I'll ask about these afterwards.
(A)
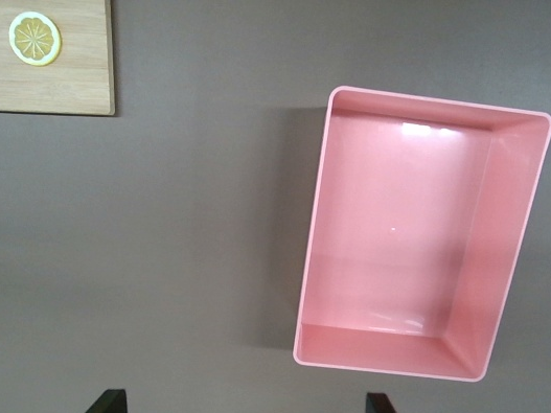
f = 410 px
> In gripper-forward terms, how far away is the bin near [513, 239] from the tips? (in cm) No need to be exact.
around 31 cm
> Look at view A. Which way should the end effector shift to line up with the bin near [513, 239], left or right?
right
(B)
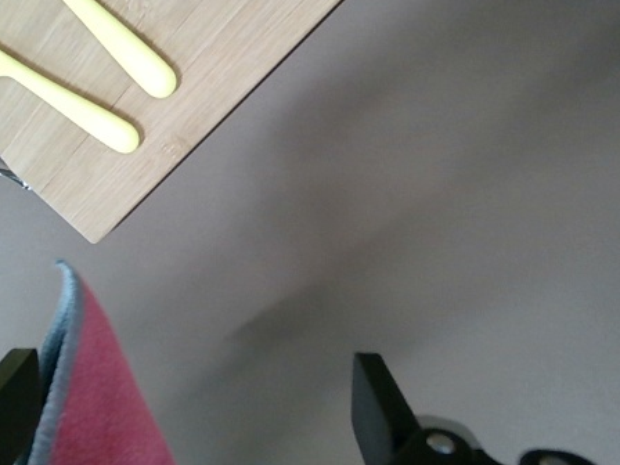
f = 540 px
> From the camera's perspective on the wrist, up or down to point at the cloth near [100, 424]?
down
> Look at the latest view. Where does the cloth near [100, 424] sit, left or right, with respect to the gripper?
left
